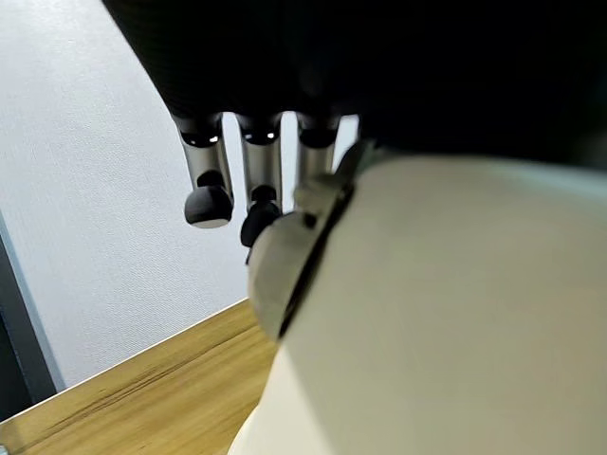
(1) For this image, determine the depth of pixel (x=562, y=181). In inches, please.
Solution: It's roughly 2.4 in from the lens.
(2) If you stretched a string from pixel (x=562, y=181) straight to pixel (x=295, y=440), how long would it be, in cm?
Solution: Somewhere around 11.5 cm.
